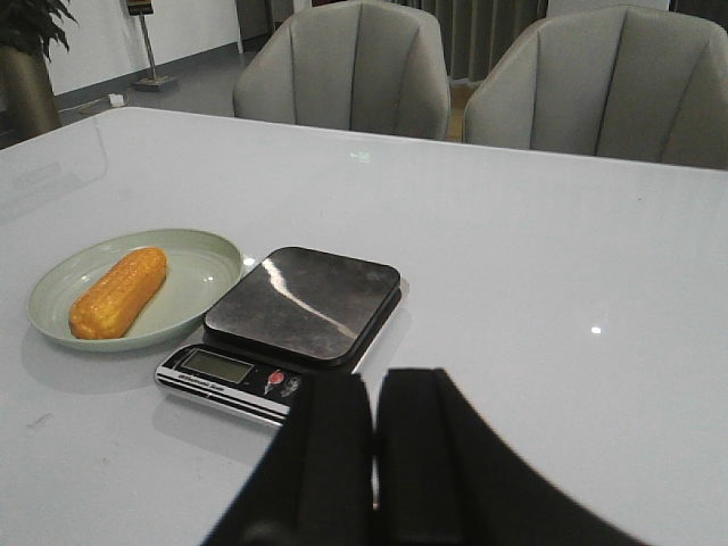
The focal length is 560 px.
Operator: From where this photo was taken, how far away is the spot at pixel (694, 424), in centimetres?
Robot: Roughly 40.1 centimetres from the viewpoint.
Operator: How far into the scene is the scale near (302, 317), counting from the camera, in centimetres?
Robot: The depth is 46.2 centimetres.
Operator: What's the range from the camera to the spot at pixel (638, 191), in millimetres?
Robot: I'd say 735 millimetres.
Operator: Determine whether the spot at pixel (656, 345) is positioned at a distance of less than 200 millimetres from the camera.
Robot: Nope.
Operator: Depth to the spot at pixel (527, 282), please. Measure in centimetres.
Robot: 56.3 centimetres or so.
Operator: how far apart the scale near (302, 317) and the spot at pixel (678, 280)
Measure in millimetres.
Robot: Approximately 376 millimetres.
